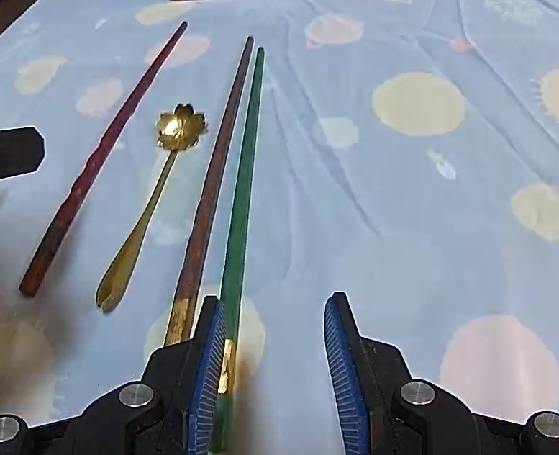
1. does point (x=511, y=227) exceed 30 centimetres in distance from the camera
no
2. Is point (x=411, y=162) nearer the camera than point (x=406, y=55), or is it the reverse? Tell me briefly.
point (x=411, y=162)
3. Quick one: depth of point (x=469, y=237)? (in cm) Tell me briefly.
17.1 centimetres.
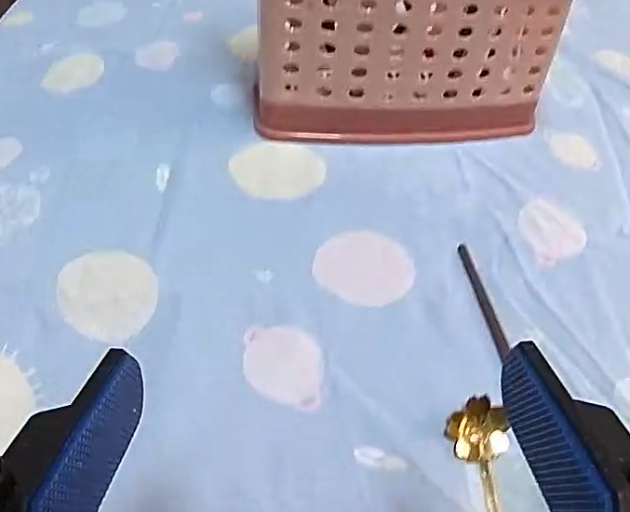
4. does point (x=385, y=291) exceed 17 centimetres in distance from the camera
yes
5. Is point (x=164, y=477) nearer the camera than point (x=506, y=27), or is it the reverse? Tell me briefly.
point (x=164, y=477)
6. Quick one: depth of point (x=599, y=232)? (in cm) Tell me briefly.
30.0 centimetres.
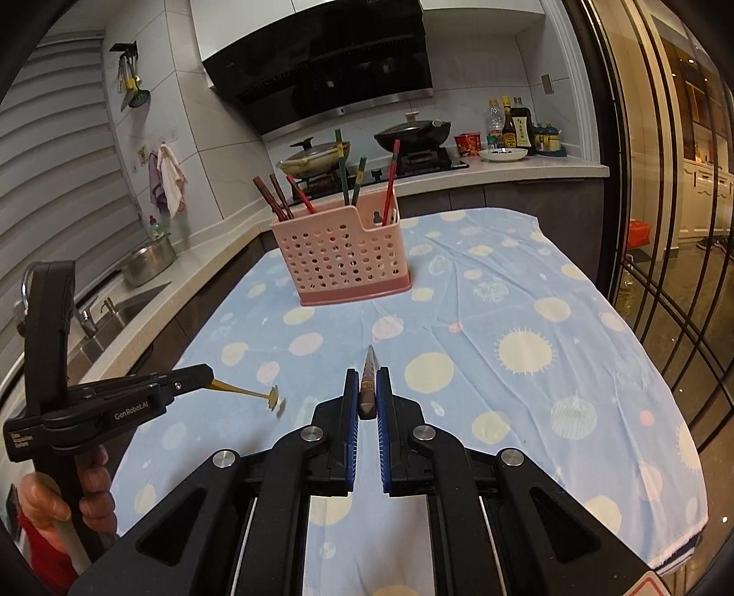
7. does point (x=186, y=237) exceed 200 centimetres in distance from the camera
no
8. Is point (x=573, y=355) nearer the camera than point (x=322, y=436), or is it the reverse? Tell me briefly.
point (x=322, y=436)
9. Quick one: depth of point (x=225, y=342)? (in cm) Tell me briefly.
43.3 centimetres.
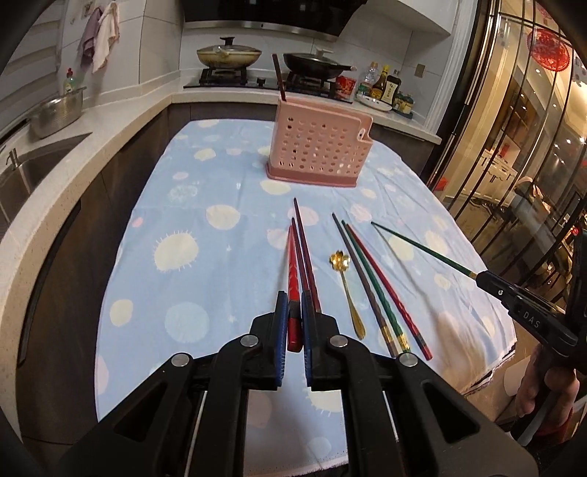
10. does point (x=469, y=363) exceed 50 centimetres in distance from the camera
no
11. Is point (x=234, y=174) nearer the camera than point (x=315, y=241), or is it the reverse? Tell me briefly.
point (x=315, y=241)
12. Quick one: depth of point (x=180, y=102)? (in cm) Tell me briefly.
66.5 centimetres.
